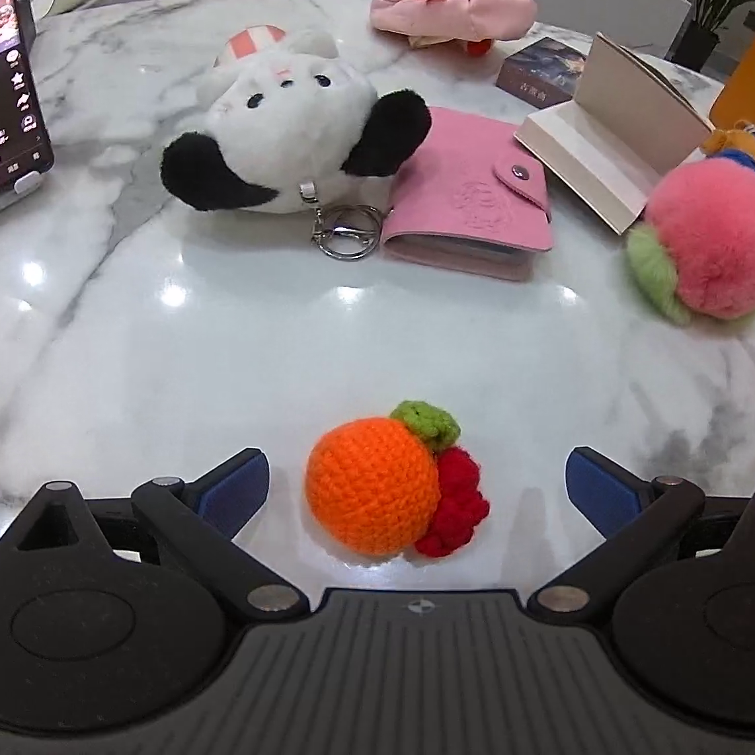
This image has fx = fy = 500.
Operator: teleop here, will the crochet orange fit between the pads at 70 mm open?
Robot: Yes.
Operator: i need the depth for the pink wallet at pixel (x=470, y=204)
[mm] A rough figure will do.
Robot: ~217 mm.
